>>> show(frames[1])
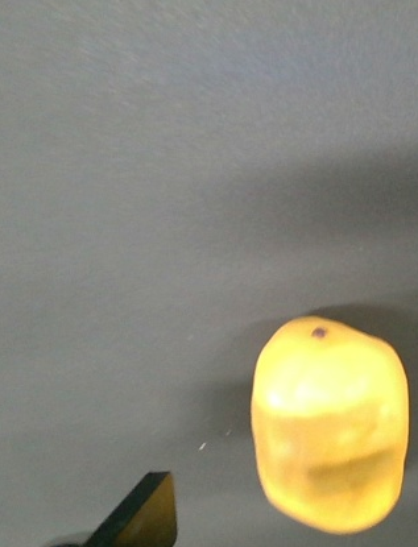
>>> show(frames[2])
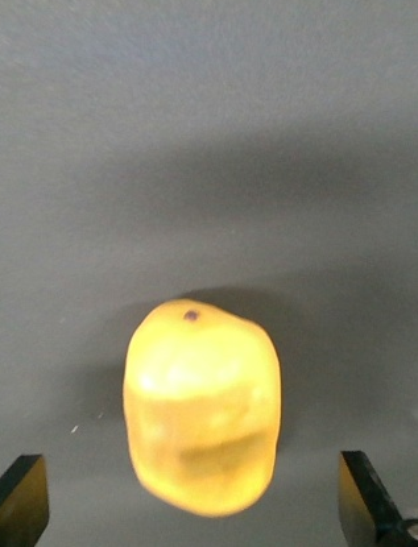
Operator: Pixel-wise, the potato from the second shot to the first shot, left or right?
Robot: right
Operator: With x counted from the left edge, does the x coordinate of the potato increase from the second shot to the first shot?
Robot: yes
